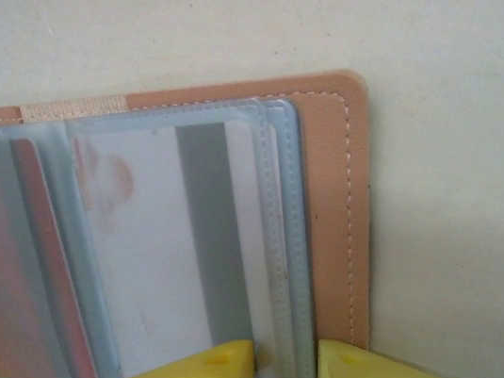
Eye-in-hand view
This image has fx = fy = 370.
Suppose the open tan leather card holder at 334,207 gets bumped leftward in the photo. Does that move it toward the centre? yes
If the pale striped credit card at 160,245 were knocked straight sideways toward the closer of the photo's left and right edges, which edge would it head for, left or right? left
